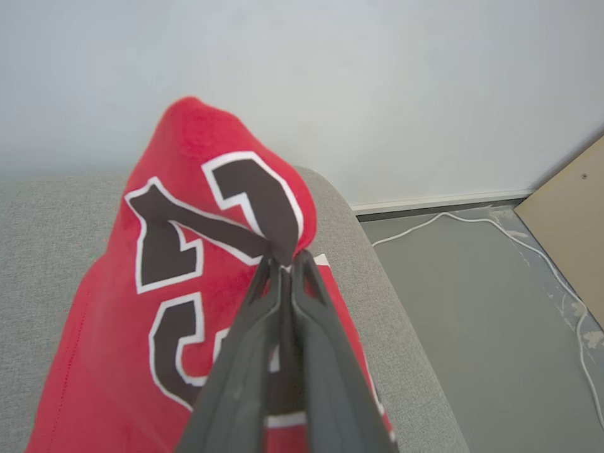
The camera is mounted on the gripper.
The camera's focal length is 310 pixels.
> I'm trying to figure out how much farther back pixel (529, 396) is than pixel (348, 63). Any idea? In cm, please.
18.7
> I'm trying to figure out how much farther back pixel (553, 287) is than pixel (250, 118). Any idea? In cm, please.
32.0
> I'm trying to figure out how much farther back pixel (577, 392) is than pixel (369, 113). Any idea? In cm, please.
12.5
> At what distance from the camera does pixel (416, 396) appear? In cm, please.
22.9
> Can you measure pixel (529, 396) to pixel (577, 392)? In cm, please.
12.4
